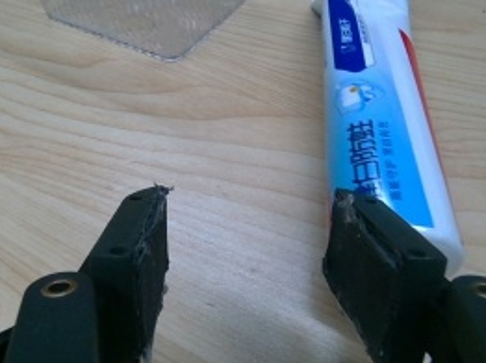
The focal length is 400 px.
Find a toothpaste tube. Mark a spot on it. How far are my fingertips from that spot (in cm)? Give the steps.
Where the fingertips would meet: pixel (248, 228), depth ≈ 11.2 cm
Toothpaste tube: pixel (383, 156), depth ≈ 11.8 cm
Ahead = object depth - fingertip depth = 11.8 - 11.2 = 0.6 cm
Right of the fingertips ≈ 4.0 cm
Down from the fingertips ≈ -2.1 cm
Total distance = √(ahead² + right² + down²) = √(0.6² + 4.0² + (-2.1)²) = 4.6 cm
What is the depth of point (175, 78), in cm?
20.2
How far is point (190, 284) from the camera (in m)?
0.14
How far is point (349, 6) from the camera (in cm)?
16.6
